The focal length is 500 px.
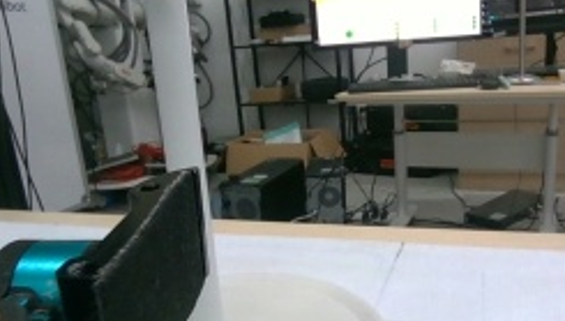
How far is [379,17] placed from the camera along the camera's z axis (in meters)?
1.764

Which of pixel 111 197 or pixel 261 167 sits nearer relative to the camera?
pixel 261 167

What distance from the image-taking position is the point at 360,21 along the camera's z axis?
178.8 centimetres

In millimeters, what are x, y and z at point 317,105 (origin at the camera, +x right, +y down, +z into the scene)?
(233, -360, 3283)

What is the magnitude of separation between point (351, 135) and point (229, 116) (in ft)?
3.142

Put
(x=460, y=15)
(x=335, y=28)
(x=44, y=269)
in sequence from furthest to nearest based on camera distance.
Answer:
1. (x=335, y=28)
2. (x=460, y=15)
3. (x=44, y=269)

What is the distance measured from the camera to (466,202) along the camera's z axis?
2.382 m

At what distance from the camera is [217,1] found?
3463 mm

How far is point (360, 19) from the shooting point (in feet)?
5.859

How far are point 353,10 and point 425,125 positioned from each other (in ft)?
2.900

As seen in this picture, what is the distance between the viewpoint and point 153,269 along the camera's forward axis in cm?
8.2

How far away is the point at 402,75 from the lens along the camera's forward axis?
184.2 centimetres

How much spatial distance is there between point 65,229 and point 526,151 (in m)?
1.705

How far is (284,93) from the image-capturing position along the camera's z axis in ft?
10.654

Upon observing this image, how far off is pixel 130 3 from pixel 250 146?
118.2 cm

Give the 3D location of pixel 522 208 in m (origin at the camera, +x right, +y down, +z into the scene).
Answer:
(1.042, 0.210, 2.073)

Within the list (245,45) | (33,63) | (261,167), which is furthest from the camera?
(245,45)

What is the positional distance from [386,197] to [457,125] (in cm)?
51.7

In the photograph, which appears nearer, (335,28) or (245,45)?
(335,28)

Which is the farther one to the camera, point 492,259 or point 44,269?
point 492,259

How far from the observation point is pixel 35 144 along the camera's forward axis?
240.1cm

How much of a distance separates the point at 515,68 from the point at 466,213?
27.59 inches

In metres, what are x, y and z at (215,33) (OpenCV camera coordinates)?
(-0.443, -0.861, 3.508)
